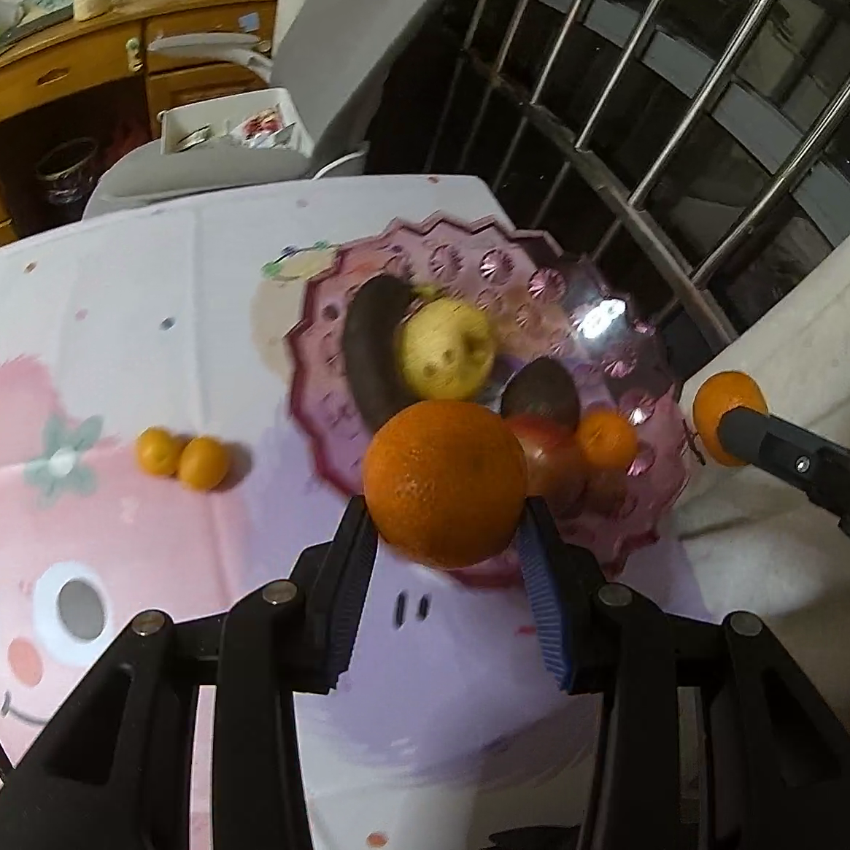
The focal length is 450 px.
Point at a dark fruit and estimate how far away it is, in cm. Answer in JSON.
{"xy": [541, 398], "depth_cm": 28.8}
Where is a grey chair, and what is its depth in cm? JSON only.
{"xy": [326, 70], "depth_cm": 50.0}
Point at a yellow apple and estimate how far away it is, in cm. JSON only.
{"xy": [443, 354], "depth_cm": 27.4}
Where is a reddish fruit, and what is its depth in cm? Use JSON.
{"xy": [553, 455], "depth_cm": 23.4}
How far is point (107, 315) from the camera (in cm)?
28.9
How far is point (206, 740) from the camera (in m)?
0.18
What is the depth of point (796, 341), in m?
0.20
